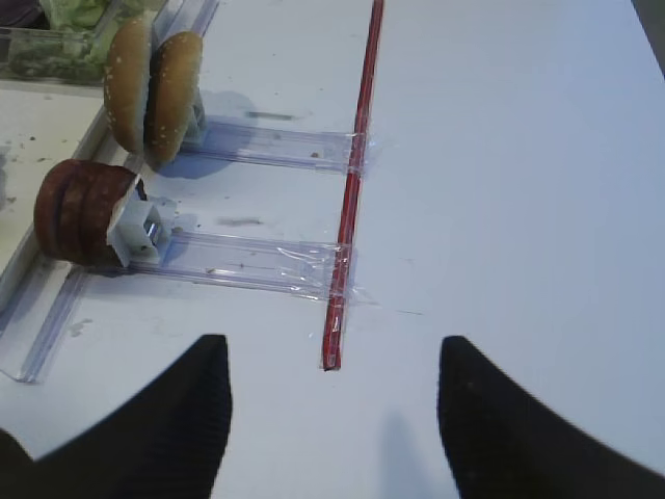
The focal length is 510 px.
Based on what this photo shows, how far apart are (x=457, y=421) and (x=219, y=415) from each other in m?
0.038

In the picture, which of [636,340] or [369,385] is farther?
[636,340]

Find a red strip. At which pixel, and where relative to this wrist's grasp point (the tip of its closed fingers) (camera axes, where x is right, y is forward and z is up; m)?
(353, 177), offset (0.014, 0.264, 0.076)

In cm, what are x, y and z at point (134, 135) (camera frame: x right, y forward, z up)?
(-12.7, 32.4, 6.2)

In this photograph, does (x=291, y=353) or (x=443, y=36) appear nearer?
(x=291, y=353)

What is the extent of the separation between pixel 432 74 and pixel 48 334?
36.4cm

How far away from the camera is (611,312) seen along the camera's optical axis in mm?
321

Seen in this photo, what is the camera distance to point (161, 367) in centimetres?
29.4

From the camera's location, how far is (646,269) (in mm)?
340

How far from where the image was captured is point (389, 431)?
27.5 cm

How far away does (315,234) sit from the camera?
35.2 centimetres

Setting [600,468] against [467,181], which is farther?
[467,181]

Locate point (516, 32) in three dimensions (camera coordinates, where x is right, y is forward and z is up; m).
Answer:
(0.178, 0.501, 0.197)

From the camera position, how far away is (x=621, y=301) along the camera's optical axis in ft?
1.068

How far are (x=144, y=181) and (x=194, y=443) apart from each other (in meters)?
0.333

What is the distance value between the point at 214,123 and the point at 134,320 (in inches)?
7.04

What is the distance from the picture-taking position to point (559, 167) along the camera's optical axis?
0.394 m

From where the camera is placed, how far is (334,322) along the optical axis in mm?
313
